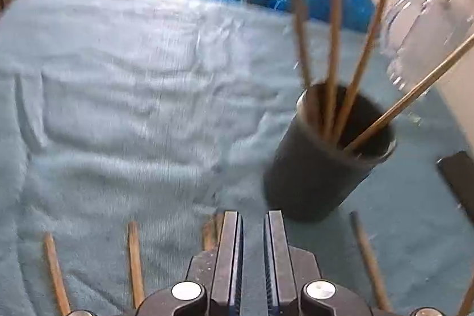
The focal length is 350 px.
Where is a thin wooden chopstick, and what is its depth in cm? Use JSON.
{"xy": [349, 101], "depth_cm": 27.5}
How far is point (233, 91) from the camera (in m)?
0.39
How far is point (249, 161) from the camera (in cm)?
32.8
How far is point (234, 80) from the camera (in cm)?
40.2
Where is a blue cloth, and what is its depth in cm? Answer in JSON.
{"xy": [103, 106], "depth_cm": 32.1}
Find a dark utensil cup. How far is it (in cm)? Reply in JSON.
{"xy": [308, 178], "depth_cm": 25.8}
